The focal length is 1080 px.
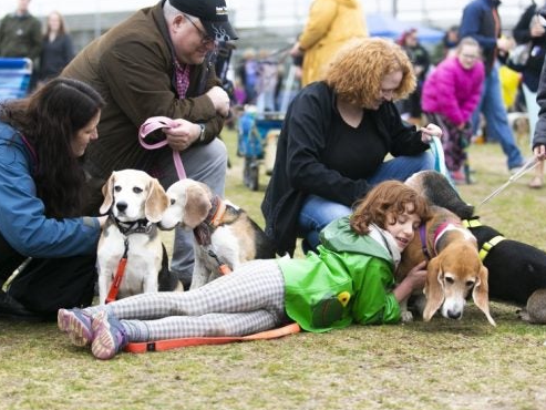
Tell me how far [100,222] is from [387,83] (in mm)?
1708

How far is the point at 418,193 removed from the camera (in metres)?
5.37

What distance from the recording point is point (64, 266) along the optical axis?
519cm

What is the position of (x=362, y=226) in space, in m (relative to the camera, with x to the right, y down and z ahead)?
(0.43, 0.10, 5.13)

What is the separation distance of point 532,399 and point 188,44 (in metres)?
2.66

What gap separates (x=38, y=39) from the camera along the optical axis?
15.2 metres

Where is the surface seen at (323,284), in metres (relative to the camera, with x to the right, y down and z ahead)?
(0.23, 0.36, 4.93)

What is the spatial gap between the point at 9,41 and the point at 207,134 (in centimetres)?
1018

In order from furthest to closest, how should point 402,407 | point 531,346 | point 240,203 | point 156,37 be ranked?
point 240,203
point 156,37
point 531,346
point 402,407

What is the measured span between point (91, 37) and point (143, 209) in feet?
123

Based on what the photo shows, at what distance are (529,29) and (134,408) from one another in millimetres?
8783

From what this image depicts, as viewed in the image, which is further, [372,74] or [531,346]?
[372,74]

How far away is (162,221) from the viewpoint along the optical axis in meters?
5.16

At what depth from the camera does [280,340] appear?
4803mm

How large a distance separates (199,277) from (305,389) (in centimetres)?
160

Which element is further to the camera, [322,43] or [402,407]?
[322,43]

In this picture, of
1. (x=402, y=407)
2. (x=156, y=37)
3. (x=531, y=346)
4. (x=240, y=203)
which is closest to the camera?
(x=402, y=407)

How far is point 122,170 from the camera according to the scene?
5.64 meters

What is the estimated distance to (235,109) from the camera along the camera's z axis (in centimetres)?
1484

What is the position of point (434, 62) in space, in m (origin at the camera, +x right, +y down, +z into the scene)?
(3.69, -3.24, 24.52)

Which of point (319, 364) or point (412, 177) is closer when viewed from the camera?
point (319, 364)

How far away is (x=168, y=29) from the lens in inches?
222

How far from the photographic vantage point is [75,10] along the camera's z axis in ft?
170
